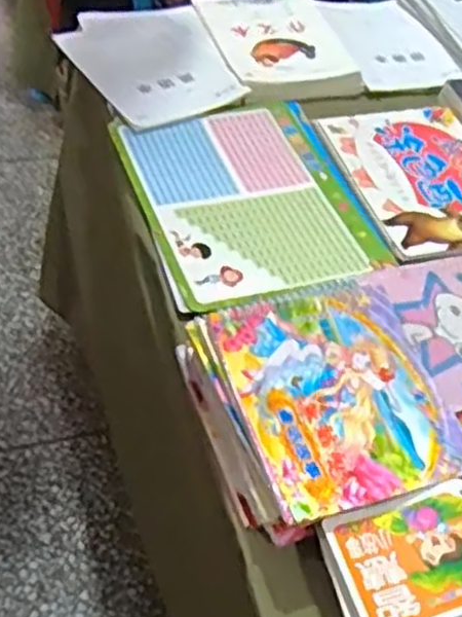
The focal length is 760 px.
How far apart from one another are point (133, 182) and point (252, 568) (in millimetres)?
509

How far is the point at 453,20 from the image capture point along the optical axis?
124.9 cm

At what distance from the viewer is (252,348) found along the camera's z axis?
0.681m

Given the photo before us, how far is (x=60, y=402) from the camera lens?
4.486ft

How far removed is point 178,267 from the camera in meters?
0.849

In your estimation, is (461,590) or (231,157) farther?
(231,157)

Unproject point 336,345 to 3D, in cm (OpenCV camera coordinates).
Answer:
(9.8, 3.4, 70.2)

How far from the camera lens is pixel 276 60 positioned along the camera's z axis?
1.139m

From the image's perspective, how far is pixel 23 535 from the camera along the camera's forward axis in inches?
47.01

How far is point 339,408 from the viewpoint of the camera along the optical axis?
0.655 metres

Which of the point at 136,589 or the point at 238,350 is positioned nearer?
the point at 238,350

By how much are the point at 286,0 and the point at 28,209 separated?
786 mm

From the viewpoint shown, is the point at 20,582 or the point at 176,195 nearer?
the point at 176,195

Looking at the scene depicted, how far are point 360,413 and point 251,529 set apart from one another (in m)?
0.137

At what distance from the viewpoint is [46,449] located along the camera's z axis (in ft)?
4.272

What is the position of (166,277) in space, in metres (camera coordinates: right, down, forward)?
(-0.069, -0.033, 0.841)

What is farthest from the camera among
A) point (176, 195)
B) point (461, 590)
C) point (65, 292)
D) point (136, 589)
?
point (65, 292)

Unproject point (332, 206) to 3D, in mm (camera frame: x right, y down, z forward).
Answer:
(126, -126, 947)

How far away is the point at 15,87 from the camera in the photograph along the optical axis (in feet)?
6.527

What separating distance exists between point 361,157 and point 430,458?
504 millimetres

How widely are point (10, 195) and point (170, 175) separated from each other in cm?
91.5

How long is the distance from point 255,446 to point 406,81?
29.25 inches

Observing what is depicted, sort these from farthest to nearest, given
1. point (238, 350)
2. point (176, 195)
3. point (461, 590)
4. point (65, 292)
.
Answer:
1. point (65, 292)
2. point (176, 195)
3. point (238, 350)
4. point (461, 590)
